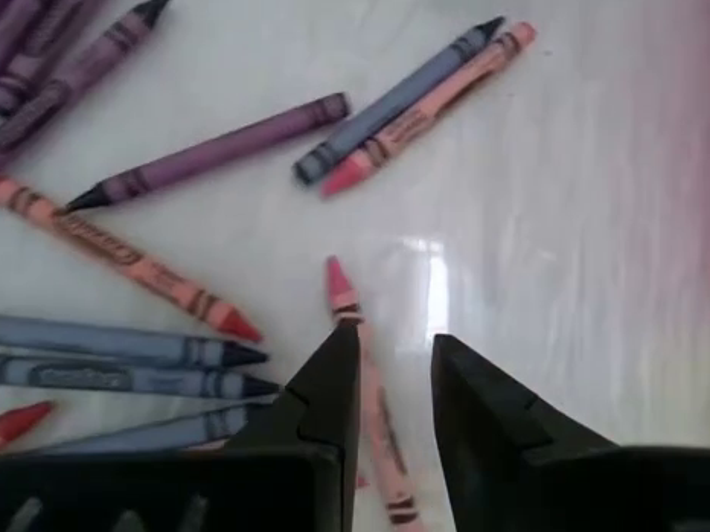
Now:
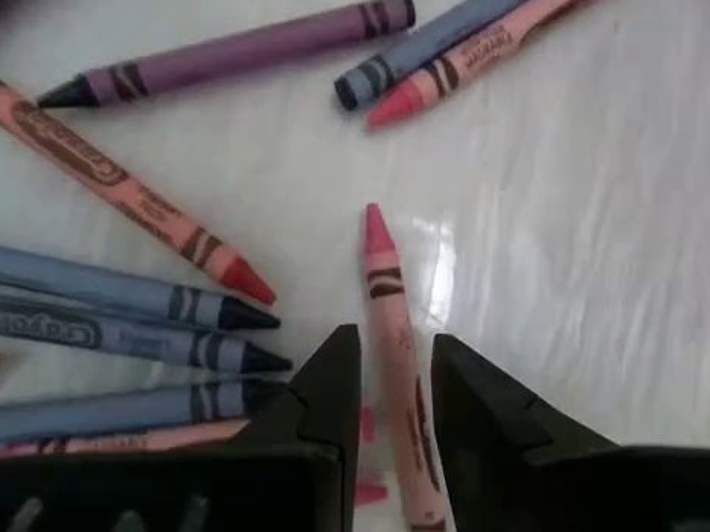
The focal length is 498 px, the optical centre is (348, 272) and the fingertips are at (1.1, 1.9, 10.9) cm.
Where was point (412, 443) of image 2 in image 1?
[382, 438]
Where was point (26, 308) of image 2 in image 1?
[74, 365]
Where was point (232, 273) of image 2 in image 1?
[228, 322]
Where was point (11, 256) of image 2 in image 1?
[57, 328]
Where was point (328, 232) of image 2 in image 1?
[299, 282]
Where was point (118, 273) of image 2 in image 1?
[139, 332]
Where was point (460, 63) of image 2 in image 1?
[388, 140]
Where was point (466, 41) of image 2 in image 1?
[391, 124]
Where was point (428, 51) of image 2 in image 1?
[362, 134]
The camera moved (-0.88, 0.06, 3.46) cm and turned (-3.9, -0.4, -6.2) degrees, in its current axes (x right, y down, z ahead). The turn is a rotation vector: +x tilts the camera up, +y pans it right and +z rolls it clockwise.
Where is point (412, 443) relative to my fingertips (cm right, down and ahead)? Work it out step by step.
In image 1: (382, 438)
Lens distortion: small
Without the rotation = (382, 438) rotated by (3.9, 0.4, 6.2) degrees = (369, 404)
Parallax in x = 369 - 412 = -43 px
Pixels from centre = 369 - 348 = 21 px
Depth = (focal length * move right - pixels from centre * move ahead) / parallax = (498 * (-0.88) - 21 * 3.46) / (-43) = (-438.24 - 72.66) / (-43) = -510.9 / (-43) = 11.9 cm
Right of the camera = (x - centre x) * depth / focal length = (412 - 348) * 11.9 / 498 = 1.5 cm
Down from the camera = (y - centre y) * depth / focal length = (443 - 272) * 11.9 / 498 = 4.1 cm
Offset = (right, down, depth) - fingertips = (1.5, 4.1, 11.9) - (1.1, 1.9, 10.9) = (0.4, 2.2, 1.0) cm
Would the fingertips close on that exact spot? no
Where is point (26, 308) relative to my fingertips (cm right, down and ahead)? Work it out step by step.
In image 1: (74, 365)
Lens distortion: small
Without the rotation = (74, 365) rotated by (3.9, 0.4, 6.2) degrees = (74, 301)
Parallax in x = 74 - 26 = 48 px
Pixels from centre = 74 - 348 = -274 px
Depth = (focal length * move right - pixels from centre * move ahead) / parallax = (498 * (-0.88) - (-274) * 3.46) / 48 = (-438.24 - (-948.04)) / 48 = 509.8 / 48 = 10.6 cm
Right of the camera = (x - centre x) * depth / focal length = (26 - 348) * 10.6 / 498 = -6.9 cm
Down from the camera = (y - centre y) * depth / focal length = (308 - 272) * 10.6 / 498 = 0.8 cm
Offset = (right, down, depth) - fingertips = (-6.9, 0.8, 10.6) - (1.1, 1.9, 10.9) = (-8.0, -1.1, -0.3) cm
Would the fingertips close on that exact spot? no
